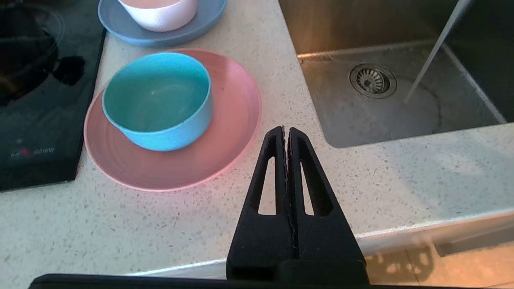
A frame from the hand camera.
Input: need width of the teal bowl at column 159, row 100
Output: 11.5 centimeters
